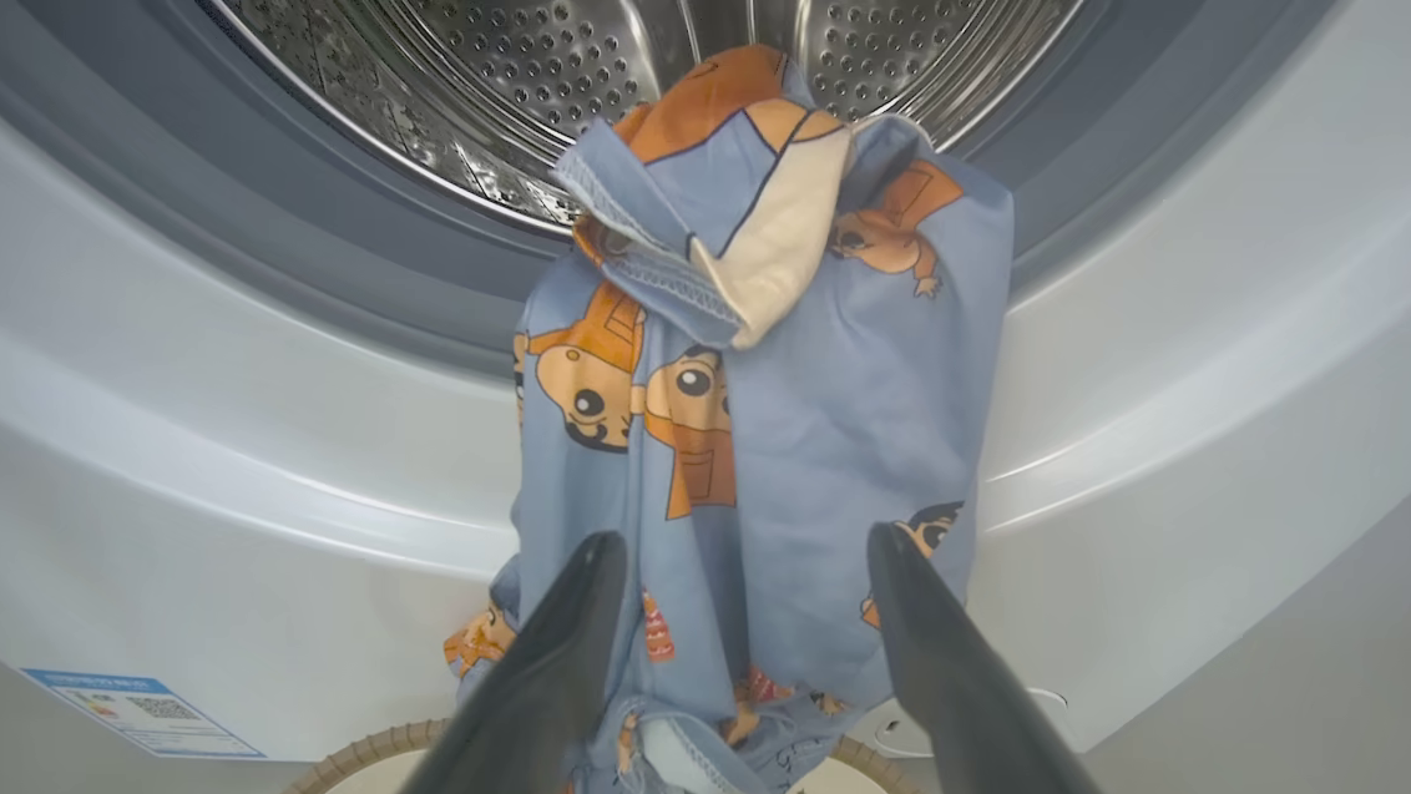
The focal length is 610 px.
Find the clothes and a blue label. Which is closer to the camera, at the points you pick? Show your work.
Clothes: pixel (764, 411), depth: about 17.4 cm
Blue label: pixel (141, 711), depth: about 29.9 cm
Comparison: 17.4 < 29.9
Answer: clothes
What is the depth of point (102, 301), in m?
0.17
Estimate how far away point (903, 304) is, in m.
0.17
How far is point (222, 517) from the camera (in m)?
0.20
